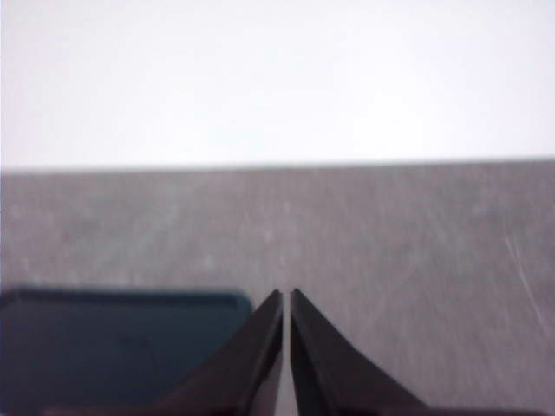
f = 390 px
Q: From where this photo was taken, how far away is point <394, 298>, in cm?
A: The camera sees point <394, 298> at a depth of 37.2 centimetres.
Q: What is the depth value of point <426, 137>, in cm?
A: From the viewpoint of this photo, point <426, 137> is 68.7 centimetres away.
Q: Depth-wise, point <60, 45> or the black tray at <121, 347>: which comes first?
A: Of the black tray at <121, 347> and point <60, 45>, the one nearer the lens is the black tray at <121, 347>.
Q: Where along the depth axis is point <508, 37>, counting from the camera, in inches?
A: In this image, the depth of point <508, 37> is roughly 23.8 inches.
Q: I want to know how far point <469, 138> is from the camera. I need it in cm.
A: The camera is separated from point <469, 138> by 68.1 centimetres.
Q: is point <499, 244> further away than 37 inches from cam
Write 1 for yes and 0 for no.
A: 0
